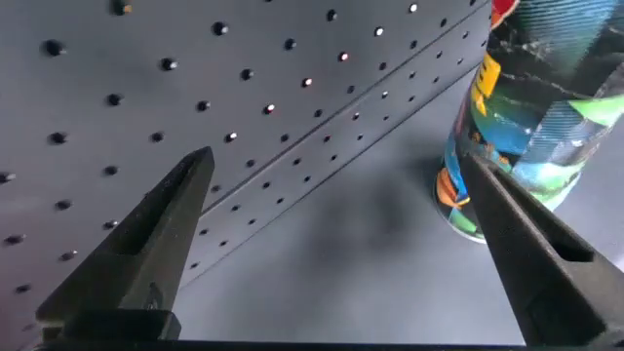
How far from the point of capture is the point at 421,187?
0.221m

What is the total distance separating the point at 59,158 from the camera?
125mm

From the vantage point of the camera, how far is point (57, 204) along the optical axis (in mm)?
137

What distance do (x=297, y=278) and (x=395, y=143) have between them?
0.398ft

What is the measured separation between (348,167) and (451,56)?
11.0 centimetres

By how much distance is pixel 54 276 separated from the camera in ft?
0.526

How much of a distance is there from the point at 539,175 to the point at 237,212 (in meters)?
0.168

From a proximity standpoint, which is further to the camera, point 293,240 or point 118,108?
point 293,240

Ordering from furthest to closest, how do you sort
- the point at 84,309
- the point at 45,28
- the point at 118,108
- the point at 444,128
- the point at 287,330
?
the point at 444,128, the point at 287,330, the point at 118,108, the point at 45,28, the point at 84,309

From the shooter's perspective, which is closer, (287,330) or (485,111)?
(485,111)

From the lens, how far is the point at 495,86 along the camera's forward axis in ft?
0.438

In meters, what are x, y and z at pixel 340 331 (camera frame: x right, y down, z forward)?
(0.017, 0.090, 0.188)

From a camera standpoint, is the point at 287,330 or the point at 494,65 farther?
the point at 287,330

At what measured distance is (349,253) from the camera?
0.689ft

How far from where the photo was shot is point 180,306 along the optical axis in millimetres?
215

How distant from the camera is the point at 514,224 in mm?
93

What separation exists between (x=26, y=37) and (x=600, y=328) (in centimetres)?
16.8

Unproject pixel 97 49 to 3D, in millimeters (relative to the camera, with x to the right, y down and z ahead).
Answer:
(-74, -45, 109)

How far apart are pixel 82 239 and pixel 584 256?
0.652 feet

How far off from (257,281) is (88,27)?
0.544 ft

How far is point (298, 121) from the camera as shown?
186 mm

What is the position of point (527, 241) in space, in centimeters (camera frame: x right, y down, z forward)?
(6.0, 1.7, 8.8)

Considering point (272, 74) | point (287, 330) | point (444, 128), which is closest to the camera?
point (272, 74)
